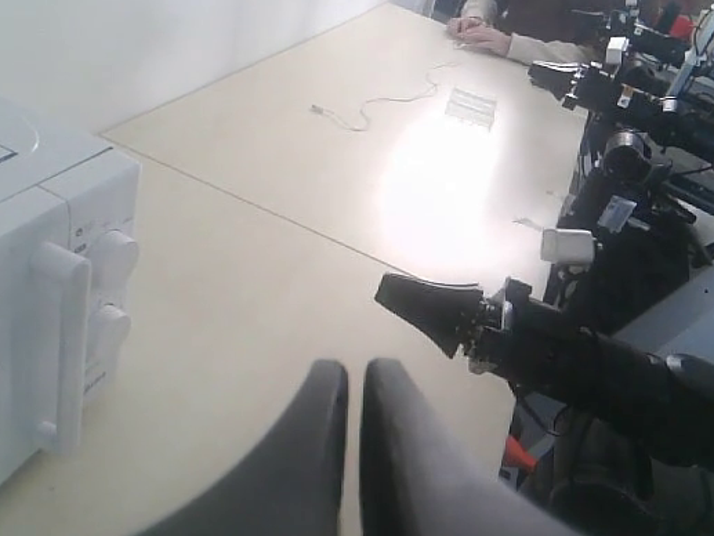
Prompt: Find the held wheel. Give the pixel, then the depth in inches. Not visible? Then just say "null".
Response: null

